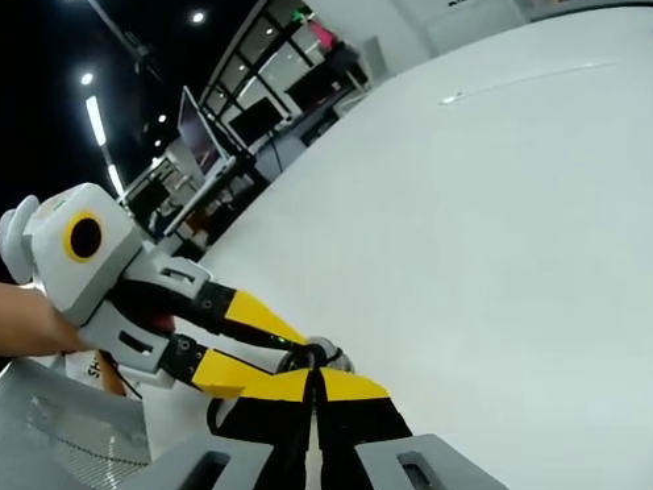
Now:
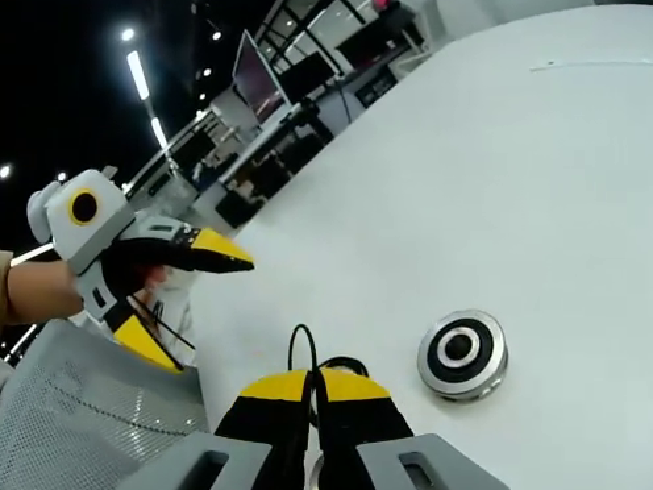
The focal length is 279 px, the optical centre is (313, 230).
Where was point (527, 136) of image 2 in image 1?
[416, 172]
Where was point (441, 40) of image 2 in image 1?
[382, 78]
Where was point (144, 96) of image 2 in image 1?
[101, 142]
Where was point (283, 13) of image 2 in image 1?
[235, 60]
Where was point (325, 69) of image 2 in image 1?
[274, 114]
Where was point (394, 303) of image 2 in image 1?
hidden
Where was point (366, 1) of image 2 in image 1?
[314, 45]
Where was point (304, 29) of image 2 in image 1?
[255, 74]
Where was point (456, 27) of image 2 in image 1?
[396, 63]
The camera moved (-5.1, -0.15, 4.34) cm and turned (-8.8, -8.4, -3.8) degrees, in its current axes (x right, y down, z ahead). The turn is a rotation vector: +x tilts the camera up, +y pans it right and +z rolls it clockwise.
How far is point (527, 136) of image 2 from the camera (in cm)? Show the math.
Same point in image 1: (416, 172)
Lens distortion: too large to triangulate
Depth ≈ 19.0 cm
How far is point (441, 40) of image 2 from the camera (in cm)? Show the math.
Same point in image 1: (382, 78)
Lens distortion: too large to triangulate
Depth ≈ 137.0 cm
